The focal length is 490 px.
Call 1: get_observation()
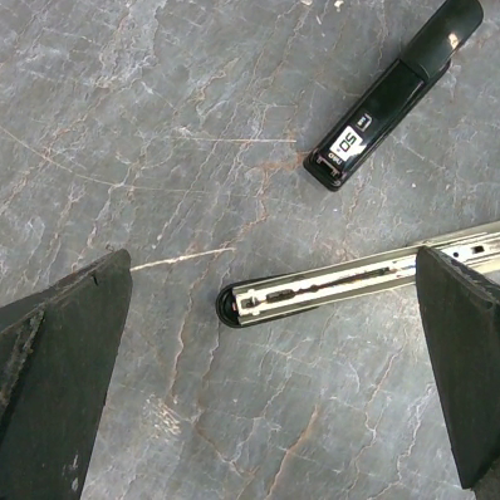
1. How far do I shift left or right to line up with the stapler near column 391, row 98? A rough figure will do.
8 centimeters right, approximately.
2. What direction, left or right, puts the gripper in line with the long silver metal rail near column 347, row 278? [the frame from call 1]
Looks like right.
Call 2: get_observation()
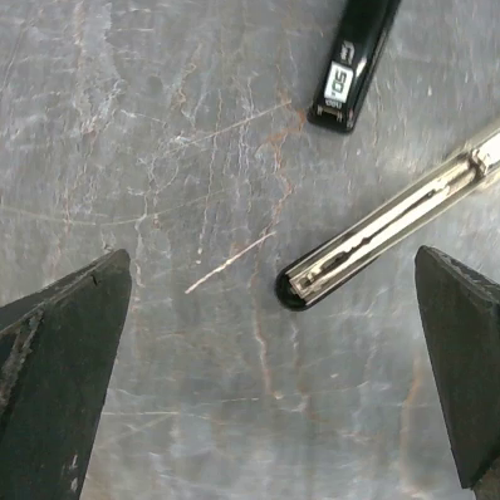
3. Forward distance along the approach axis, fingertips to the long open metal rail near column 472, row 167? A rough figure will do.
About 12 centimeters along the axis.
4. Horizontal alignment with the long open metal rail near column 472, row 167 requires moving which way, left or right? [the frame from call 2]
From what I can see, right.
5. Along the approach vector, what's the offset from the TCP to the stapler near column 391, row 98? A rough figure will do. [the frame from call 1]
17 centimeters from the fingertips.
